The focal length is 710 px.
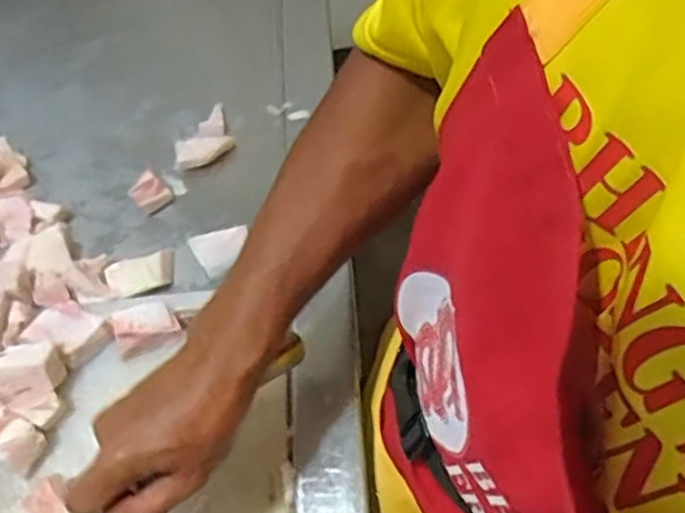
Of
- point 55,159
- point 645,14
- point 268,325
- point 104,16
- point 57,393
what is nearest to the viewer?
point 645,14

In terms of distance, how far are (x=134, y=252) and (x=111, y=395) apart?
0.447 ft

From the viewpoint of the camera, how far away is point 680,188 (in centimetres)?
18.8

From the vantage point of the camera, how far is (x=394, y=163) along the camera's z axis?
413 mm

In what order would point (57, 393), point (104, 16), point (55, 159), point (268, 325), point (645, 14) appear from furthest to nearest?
1. point (104, 16)
2. point (55, 159)
3. point (57, 393)
4. point (268, 325)
5. point (645, 14)

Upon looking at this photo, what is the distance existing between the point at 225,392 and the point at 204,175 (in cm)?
30.6

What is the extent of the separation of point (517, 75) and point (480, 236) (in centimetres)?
6.2

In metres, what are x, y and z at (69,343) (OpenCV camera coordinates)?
(-0.209, 0.067, 0.544)

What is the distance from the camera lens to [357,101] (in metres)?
0.415

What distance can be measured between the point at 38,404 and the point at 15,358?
0.130ft

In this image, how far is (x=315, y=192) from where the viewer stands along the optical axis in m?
0.416

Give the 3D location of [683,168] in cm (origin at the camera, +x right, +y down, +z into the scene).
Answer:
(9.1, -2.4, 18.7)

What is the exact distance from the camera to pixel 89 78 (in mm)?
784

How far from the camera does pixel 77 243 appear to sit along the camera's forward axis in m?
0.620

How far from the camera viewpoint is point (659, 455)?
0.692ft

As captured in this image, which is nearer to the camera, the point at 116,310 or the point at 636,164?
the point at 636,164

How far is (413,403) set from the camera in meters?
0.403

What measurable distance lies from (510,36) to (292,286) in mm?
216

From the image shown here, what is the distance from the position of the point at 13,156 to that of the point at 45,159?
32mm

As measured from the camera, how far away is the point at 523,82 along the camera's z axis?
0.231 metres

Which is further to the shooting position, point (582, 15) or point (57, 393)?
point (57, 393)

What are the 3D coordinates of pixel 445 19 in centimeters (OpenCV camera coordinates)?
(4.8, -10.9, 32.5)
